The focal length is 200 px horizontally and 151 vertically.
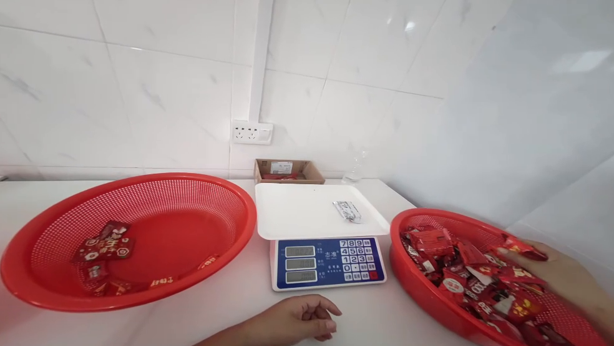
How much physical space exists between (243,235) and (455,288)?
425mm

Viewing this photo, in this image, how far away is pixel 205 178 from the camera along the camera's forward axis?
0.452 metres

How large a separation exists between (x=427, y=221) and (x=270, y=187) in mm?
437

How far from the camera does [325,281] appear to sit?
38.4 cm

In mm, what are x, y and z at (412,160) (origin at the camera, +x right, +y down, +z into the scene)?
(395, -64, 784)

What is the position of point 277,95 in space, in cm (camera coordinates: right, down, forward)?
(-8.3, -28.8, 53.9)

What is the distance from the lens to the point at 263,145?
623 millimetres

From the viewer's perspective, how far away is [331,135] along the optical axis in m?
0.688

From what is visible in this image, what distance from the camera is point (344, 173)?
2.553 feet

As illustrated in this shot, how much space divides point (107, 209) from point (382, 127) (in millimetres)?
851

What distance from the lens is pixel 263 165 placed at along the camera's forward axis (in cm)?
68.1

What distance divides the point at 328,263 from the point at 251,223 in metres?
0.184

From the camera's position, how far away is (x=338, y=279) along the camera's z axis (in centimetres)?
39.2

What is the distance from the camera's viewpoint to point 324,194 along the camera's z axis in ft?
1.753

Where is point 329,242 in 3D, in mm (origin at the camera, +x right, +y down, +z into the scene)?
(46, 191, 417)

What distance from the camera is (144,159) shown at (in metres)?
0.540

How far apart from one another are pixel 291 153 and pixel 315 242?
1.290ft

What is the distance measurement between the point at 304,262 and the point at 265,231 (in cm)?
11.0
